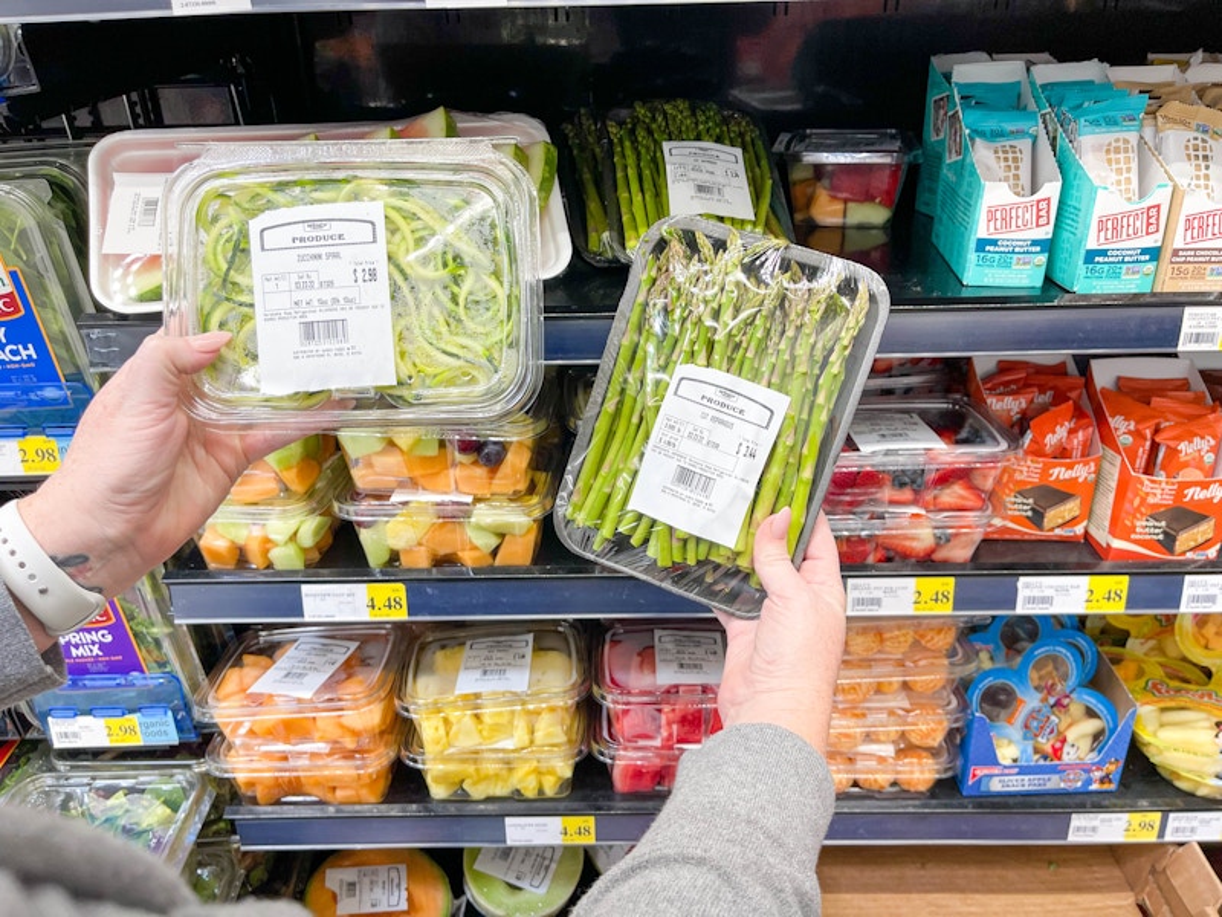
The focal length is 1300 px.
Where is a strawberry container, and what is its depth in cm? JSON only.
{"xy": [918, 457], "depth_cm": 92.3}
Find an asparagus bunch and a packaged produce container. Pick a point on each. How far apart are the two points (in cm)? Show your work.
Asparagus bunch: pixel (730, 340), depth ≈ 79.1 cm
Packaged produce container: pixel (675, 450), depth ≈ 78.2 cm
Gap in the image plane ≈ 7.5 cm
Depth gap = 79.1 - 78.2 = 0.9 cm
Straight-line distance = √(gap in the image plane² + depth gap²) = √(7.5² + 0.9²) = 7.6 cm
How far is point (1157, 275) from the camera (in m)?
0.838
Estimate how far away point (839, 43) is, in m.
1.049
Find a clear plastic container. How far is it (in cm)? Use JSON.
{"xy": [345, 292], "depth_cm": 75.6}
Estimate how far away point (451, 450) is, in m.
0.906
